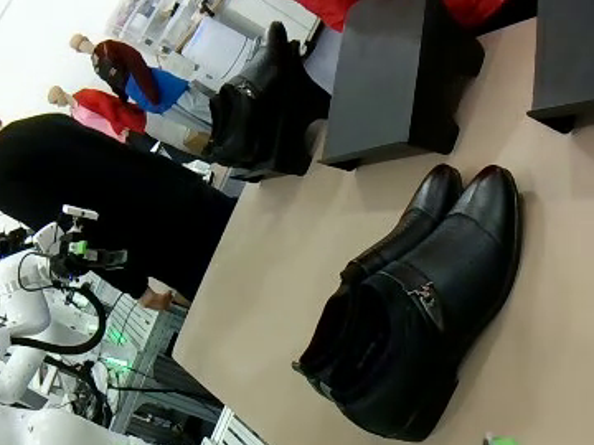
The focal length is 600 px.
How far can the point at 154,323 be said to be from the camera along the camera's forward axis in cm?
209.8

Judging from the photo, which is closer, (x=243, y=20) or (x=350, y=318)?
(x=350, y=318)

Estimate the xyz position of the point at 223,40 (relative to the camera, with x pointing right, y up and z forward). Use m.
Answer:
(-0.597, 1.514, 4.772)

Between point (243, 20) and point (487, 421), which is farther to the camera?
point (243, 20)

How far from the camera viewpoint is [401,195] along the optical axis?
734 mm

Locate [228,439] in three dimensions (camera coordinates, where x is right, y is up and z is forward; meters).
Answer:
(-0.138, -0.433, 1.137)

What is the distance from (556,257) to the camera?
47.2 cm

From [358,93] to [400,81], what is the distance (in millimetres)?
94

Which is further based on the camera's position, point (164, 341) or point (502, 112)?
point (164, 341)

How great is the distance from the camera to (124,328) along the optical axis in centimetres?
243.9

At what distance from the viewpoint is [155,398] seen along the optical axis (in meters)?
2.038

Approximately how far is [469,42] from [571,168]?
272mm

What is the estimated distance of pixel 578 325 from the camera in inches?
16.50

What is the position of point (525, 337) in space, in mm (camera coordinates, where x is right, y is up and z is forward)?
(189, -91, 463)

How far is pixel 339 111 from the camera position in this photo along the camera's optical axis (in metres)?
0.823

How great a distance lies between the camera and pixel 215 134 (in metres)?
1.056

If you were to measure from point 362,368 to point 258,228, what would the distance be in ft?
2.171

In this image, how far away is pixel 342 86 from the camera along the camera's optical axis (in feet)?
2.734

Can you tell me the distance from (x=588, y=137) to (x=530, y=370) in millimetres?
219

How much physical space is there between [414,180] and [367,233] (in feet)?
0.314

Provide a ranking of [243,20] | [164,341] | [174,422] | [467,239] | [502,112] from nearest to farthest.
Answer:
1. [467,239]
2. [502,112]
3. [164,341]
4. [174,422]
5. [243,20]

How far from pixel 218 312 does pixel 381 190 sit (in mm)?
457

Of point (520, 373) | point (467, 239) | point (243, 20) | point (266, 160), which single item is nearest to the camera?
point (520, 373)
